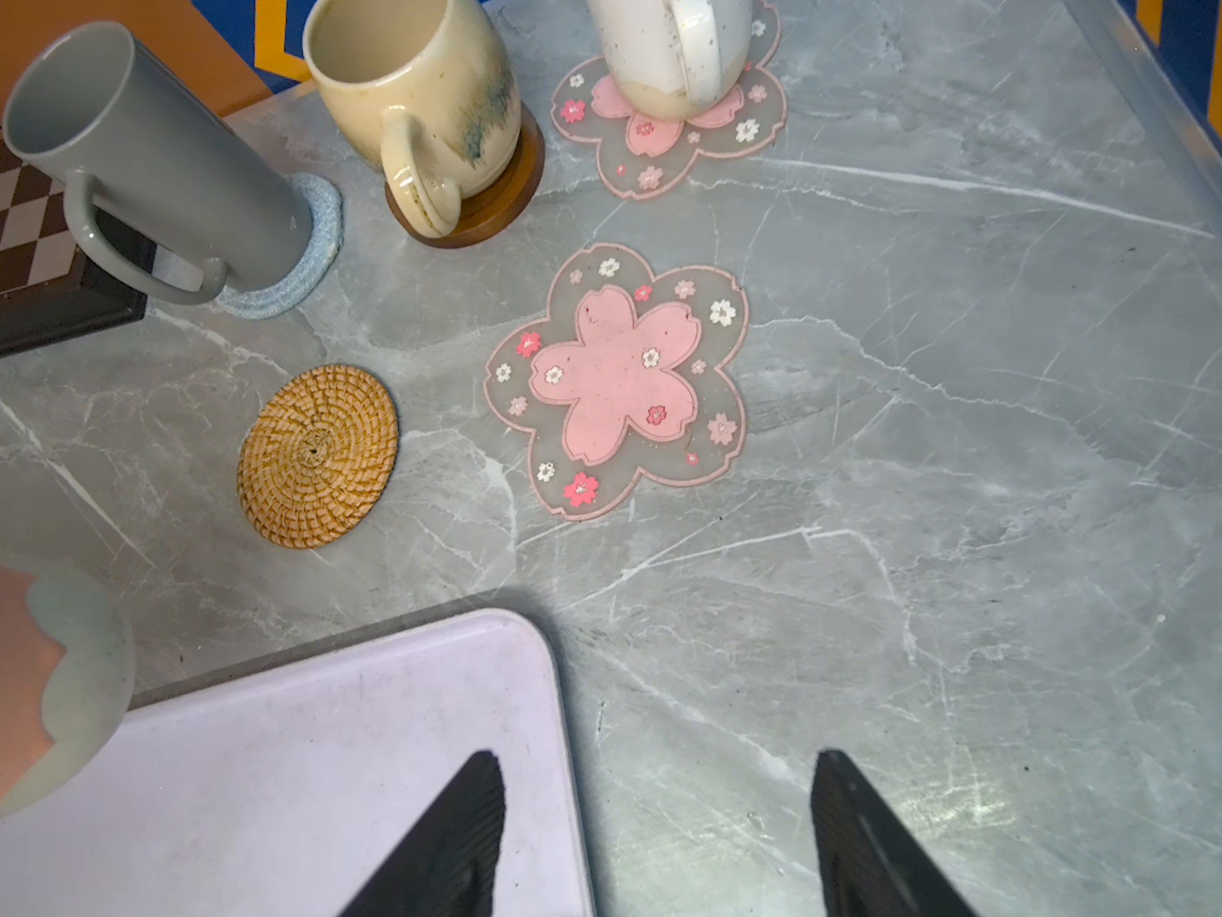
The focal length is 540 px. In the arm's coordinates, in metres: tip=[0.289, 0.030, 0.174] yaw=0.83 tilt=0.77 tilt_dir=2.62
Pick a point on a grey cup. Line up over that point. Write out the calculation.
Grey cup: pixel (107, 122)
Where the gripper would land: (736, 697)
Error right in the image ~ -0.283 m
Error up in the image ~ 0.246 m
Image right, in the arm's axes = (cos(yaw), sin(yaw)) = (cos(0.83), sin(0.83)) = (0.675, 0.738)
Image up, in the arm's axes = (-sin(yaw), cos(yaw)) = (-0.738, 0.675)
Move = error right * image right + error up * image up = -0.283 * (0.675, 0.738) + 0.246 * (-0.738, 0.675) = (-0.373, -0.043) m
Target = tip + move = (0.289, 0.030) + (-0.373, -0.043) = (-0.084, -0.013) m
Length of the move = sqrt((-0.373)**2 + (-0.043)**2) = 0.375 m
Lined up before the move (within 0.02 m)? 0.375 >= 0.02, so no
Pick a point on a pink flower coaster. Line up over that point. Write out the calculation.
Pink flower coaster: pixel (606, 377)
Where the gripper would land: (736, 697)
Error right in the image ~ -0.066 m
Error up in the image ~ 0.155 m
Image right, in the arm's axes = (cos(yaw), sin(yaw)) = (cos(0.83), sin(0.83)) = (0.675, 0.738)
Image up, in the arm's axes = (-sin(yaw), cos(yaw)) = (-0.738, 0.675)
Move = error right * image right + error up * image up = -0.066 * (0.675, 0.738) + 0.155 * (-0.738, 0.675) = (-0.159, 0.056) m
Target = tip + move = (0.289, 0.030) + (-0.159, 0.056) = (0.130, 0.086) m
Length of the move = sqrt((-0.159)**2 + 0.056**2) = 0.169 m
Lined up before the move (within 0.02 m)? 0.169 >= 0.02, so no
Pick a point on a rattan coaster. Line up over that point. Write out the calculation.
Rattan coaster: pixel (316, 454)
Where the gripper would land: (736, 697)
Error right in the image ~ -0.245 m
Error up in the image ~ 0.123 m
Image right, in the arm's axes = (cos(yaw), sin(yaw)) = (cos(0.83), sin(0.83)) = (0.675, 0.738)
Image up, in the arm's axes = (-sin(yaw), cos(yaw)) = (-0.738, 0.675)
Move = error right * image right + error up * image up = -0.245 * (0.675, 0.738) + 0.123 * (-0.738, 0.675) = (-0.256, -0.098) m
Target = tip + move = (0.289, 0.030) + (-0.256, -0.098) = (0.033, -0.068) m
Length of the move = sqrt((-0.256)**2 + (-0.098)**2) = 0.274 m
Lined up before the move (within 0.02 m)? 0.274 >= 0.02, so no
